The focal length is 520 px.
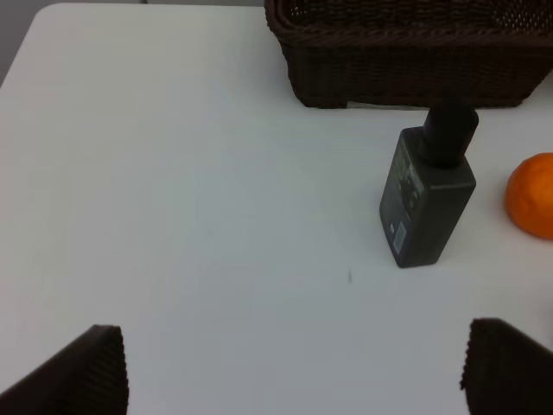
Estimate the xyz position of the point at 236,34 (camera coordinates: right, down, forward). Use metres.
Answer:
(-0.048, -0.209, 0.651)

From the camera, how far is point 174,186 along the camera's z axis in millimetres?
489

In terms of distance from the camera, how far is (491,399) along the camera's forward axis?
4.09 inches

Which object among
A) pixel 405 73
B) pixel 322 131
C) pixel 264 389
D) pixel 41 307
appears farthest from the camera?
pixel 322 131

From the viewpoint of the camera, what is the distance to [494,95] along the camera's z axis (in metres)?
0.53

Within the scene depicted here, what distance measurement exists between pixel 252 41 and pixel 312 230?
0.955ft

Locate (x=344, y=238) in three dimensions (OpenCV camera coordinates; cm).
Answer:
(6.0, 3.0, 45.4)

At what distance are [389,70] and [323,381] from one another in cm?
28.9

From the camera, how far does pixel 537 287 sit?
1.401ft

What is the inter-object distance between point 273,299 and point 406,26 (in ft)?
1.33

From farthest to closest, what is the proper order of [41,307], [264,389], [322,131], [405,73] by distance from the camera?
1. [322,131]
2. [405,73]
3. [41,307]
4. [264,389]

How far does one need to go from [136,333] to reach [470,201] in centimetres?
31.2

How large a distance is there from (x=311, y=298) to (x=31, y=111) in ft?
1.17

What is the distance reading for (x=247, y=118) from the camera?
0.55 m

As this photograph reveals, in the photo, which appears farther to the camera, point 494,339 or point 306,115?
point 306,115

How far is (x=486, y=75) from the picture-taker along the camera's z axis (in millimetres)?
500

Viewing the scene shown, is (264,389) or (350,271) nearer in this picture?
(264,389)

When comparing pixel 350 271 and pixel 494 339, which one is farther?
pixel 350 271

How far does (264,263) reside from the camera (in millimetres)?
436

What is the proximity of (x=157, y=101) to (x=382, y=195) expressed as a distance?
10.49 inches

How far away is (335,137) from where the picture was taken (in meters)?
0.54

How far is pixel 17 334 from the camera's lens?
0.39 meters

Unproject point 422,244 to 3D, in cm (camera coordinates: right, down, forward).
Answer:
(11.4, 3.1, 40.8)
